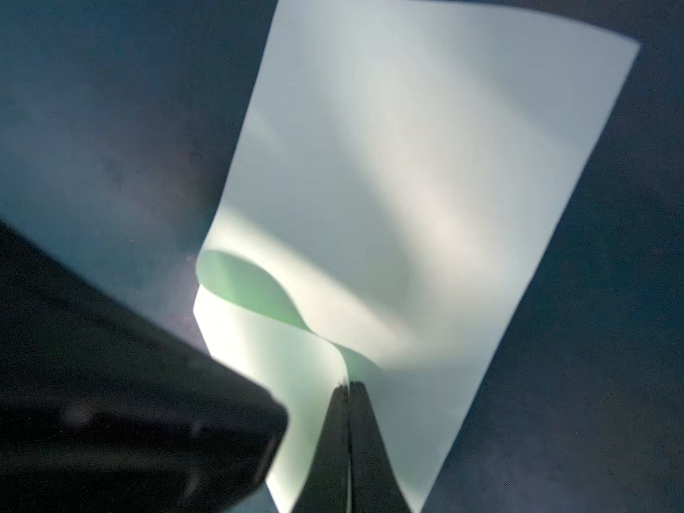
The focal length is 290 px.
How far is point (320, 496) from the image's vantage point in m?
0.06

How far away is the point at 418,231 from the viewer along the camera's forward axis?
8.8 cm

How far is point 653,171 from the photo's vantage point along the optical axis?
7.5cm

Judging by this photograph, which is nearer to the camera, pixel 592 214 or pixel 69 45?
pixel 592 214

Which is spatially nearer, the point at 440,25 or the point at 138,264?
the point at 440,25

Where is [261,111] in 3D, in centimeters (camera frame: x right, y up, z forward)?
(-2.7, 4.6, 9.3)

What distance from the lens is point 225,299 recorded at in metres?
0.11

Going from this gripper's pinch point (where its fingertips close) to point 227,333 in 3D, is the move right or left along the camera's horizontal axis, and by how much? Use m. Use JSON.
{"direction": "left", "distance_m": 0.041}

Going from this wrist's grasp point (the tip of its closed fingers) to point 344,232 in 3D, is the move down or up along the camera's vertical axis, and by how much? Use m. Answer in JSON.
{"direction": "up", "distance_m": 0.052}

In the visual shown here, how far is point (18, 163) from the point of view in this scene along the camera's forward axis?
0.12m

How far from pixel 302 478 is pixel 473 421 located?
63 mm

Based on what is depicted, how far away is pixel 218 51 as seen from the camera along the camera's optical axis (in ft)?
0.31

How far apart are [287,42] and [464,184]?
70 mm

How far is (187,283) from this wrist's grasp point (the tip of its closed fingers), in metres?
0.07

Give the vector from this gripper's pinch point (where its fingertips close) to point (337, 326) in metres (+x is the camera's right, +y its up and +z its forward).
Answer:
(-0.001, 0.023, 0.001)

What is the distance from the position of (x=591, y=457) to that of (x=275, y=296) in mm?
107

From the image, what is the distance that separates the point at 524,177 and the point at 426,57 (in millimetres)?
43

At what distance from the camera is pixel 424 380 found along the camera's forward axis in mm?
94

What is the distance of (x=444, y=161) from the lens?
85mm

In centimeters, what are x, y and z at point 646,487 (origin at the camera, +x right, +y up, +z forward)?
(8.8, -6.2, 8.7)

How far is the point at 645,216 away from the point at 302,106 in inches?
4.03

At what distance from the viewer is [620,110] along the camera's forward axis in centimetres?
7.5

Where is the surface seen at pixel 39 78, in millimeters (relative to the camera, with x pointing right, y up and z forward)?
(-119, 65, 109)

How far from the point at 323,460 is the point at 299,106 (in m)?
0.09

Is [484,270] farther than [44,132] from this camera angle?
No
